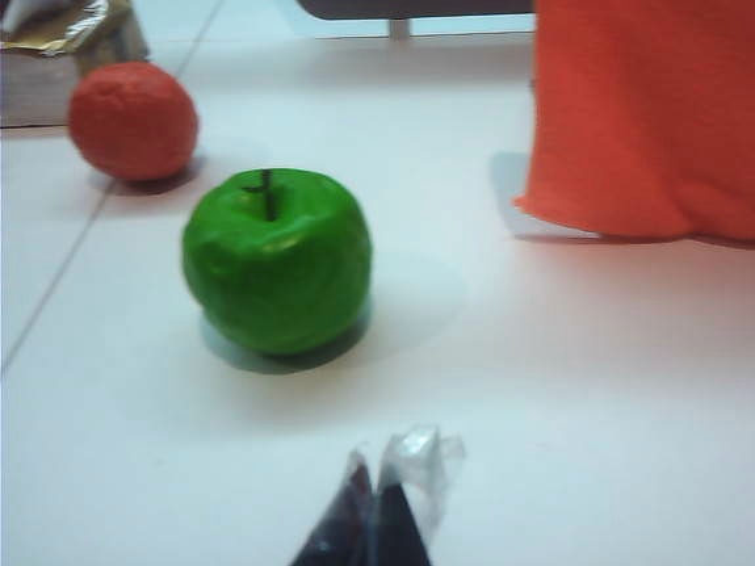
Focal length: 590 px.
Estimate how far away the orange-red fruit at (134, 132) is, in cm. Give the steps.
Real size ≈ 7.1 cm
Edge pixels: (124, 62), (141, 181)
Size in the image = √((141 - 124)² + (181 - 62)²) = 120 px
Depth = focal length × real size / size in the image = 590 × 7.1 / 120 = 34.9 cm
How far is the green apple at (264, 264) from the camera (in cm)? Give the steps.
Real size ≈ 7.7 cm
Edge pixels: (181, 264), (372, 264)
Size in the image = 372 - 181 = 191 px
Depth = focal length × real size / size in the image = 590 × 7.7 / 191 = 23.8 cm
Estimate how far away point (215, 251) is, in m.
0.230
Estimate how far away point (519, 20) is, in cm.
63.4
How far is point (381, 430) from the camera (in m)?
0.240
